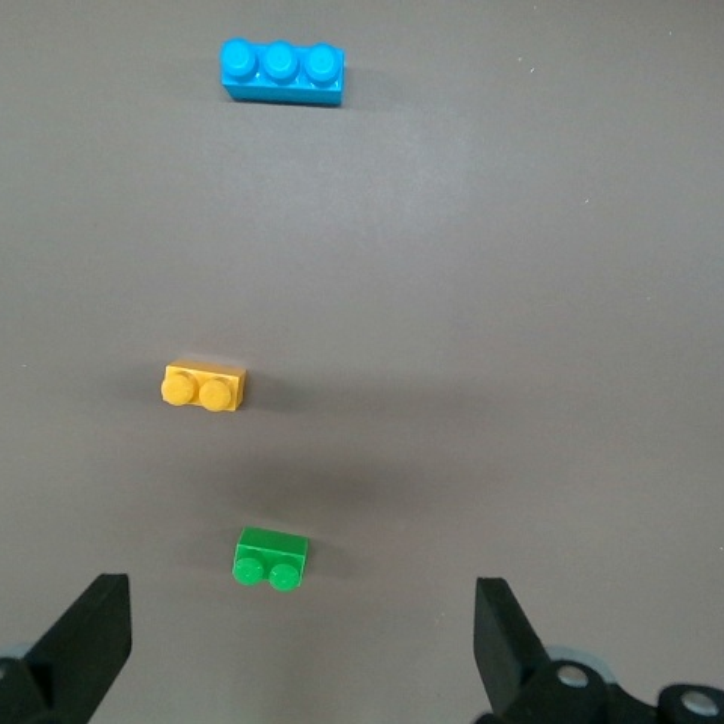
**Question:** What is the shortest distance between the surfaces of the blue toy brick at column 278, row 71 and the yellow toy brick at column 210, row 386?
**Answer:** 21.9 cm

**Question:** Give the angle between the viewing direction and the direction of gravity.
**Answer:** 10 deg

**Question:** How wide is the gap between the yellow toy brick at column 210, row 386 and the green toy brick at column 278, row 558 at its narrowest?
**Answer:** 12.4 cm

